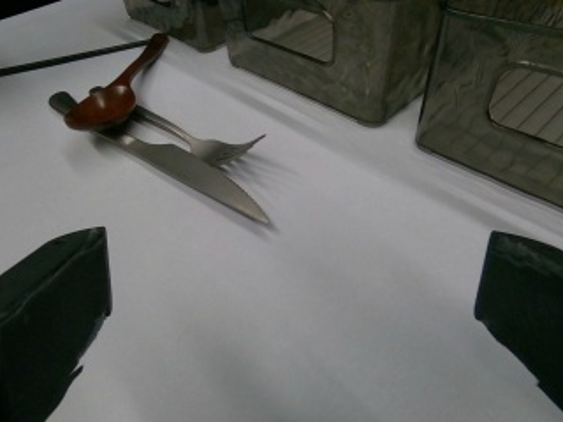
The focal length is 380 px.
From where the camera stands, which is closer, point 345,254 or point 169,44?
point 345,254

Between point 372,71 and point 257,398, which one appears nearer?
point 257,398

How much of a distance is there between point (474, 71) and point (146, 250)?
181 millimetres

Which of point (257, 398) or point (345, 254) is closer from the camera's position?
point (257, 398)

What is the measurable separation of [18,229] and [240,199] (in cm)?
12.9

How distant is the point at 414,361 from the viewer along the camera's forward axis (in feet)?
0.48

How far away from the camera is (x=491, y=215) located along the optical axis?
0.621ft

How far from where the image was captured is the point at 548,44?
6.20 inches

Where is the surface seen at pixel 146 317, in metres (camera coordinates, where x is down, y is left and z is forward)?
(0.047, 0.060, 0.165)

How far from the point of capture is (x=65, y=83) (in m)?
0.32

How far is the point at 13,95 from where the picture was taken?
312 mm

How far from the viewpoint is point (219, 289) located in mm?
172

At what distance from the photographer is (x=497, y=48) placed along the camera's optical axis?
0.17m

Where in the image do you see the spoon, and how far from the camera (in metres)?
(115, 97), 0.257 metres

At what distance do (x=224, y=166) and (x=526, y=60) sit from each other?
15.4 cm

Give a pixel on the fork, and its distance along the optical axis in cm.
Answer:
(210,145), 24.0 cm

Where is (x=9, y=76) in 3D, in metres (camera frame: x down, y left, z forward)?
(-0.127, 0.255, 0.339)

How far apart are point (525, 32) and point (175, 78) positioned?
0.24 metres

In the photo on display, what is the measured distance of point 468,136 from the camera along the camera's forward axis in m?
0.20
